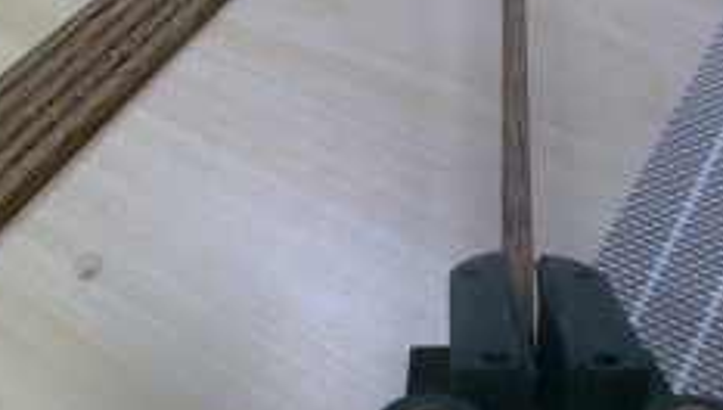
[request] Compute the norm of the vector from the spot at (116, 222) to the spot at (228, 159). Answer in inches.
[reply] 1.1 inches
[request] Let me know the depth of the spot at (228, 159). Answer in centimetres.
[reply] 16.2 centimetres
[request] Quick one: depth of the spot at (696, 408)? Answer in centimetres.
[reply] 6.5 centimetres
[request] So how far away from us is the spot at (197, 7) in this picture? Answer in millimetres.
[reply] 184 millimetres
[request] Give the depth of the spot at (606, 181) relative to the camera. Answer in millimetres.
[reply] 142 millimetres
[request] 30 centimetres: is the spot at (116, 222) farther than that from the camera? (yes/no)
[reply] No
